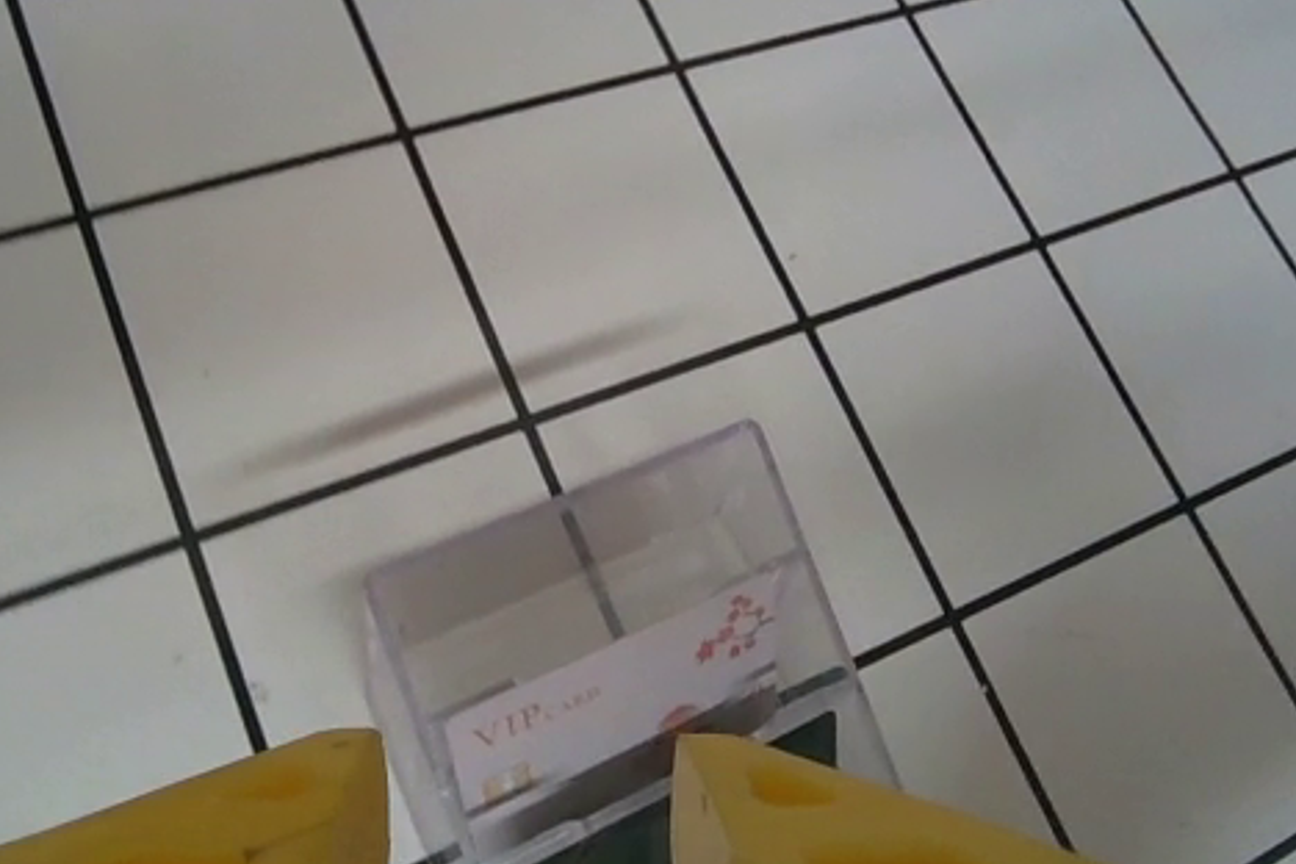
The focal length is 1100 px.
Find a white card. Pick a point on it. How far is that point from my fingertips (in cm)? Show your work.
Where the fingertips would meet: pixel (531, 785), depth ≈ 9.4 cm
White card: pixel (605, 690), depth ≈ 24.9 cm
Forward = object depth - fingertip depth = 24.9 - 9.4 = 15.5 cm
Right of the fingertips ≈ 1.9 cm
Down from the fingertips ≈ 3.5 cm
Straight-line distance = √(forward² + right² + down²) = √(15.5² + 1.9² + 3.5²) = 16.0 cm
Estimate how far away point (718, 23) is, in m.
0.386
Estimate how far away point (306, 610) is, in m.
0.291
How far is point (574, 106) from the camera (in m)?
0.361
